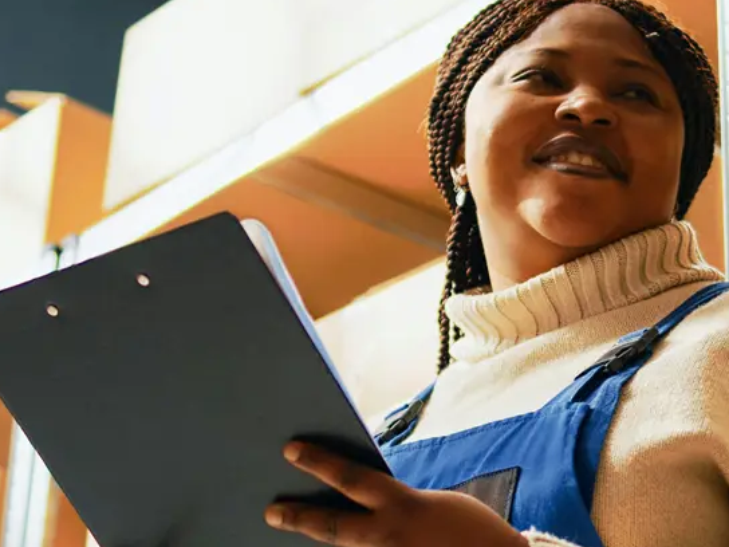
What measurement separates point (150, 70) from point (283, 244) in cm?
28

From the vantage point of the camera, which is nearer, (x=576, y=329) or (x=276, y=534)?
(x=276, y=534)

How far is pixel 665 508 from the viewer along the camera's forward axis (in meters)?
0.88

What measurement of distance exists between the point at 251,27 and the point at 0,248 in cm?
58

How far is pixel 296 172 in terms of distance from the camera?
2.04 m

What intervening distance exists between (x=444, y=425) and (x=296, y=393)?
34 cm

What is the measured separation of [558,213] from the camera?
43.6 inches

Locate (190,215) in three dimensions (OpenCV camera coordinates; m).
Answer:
(-0.21, -0.07, 2.12)

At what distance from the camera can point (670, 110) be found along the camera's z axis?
1.17m

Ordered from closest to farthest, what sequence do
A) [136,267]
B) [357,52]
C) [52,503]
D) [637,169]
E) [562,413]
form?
1. [136,267]
2. [562,413]
3. [637,169]
4. [357,52]
5. [52,503]

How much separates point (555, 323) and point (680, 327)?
127mm

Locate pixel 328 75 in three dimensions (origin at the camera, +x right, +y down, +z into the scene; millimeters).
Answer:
(-39, -216, 1893)

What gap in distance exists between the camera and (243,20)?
6.77 feet

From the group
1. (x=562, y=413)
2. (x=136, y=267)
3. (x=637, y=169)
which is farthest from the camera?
(x=637, y=169)

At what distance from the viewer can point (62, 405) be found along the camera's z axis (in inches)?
34.7

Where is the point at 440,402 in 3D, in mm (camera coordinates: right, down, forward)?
(50, 86, 1149)

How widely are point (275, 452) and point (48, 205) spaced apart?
5.28 feet

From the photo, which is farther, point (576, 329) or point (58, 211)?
point (58, 211)

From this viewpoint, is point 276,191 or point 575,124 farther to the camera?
point 276,191

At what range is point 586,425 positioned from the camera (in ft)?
3.07

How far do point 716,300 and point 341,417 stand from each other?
319 mm

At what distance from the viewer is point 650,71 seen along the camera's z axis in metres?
1.18

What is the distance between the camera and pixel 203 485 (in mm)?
846
